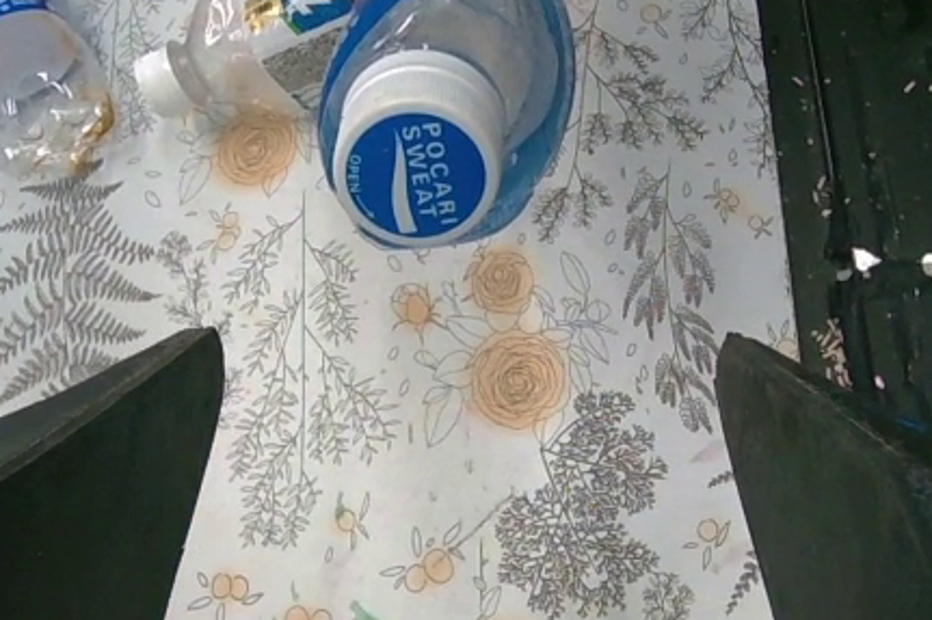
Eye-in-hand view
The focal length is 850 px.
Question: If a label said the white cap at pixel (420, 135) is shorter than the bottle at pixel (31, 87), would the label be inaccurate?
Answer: no

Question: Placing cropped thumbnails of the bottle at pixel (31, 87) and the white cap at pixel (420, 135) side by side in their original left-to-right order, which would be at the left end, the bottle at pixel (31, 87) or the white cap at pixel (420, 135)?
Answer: the bottle

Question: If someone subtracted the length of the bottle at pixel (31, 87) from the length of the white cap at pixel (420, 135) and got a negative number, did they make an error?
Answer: no

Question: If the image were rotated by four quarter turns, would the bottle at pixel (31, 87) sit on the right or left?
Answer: left

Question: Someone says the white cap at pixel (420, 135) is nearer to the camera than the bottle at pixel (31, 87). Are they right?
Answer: yes

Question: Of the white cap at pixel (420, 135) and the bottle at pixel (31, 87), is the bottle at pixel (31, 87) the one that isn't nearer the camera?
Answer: yes

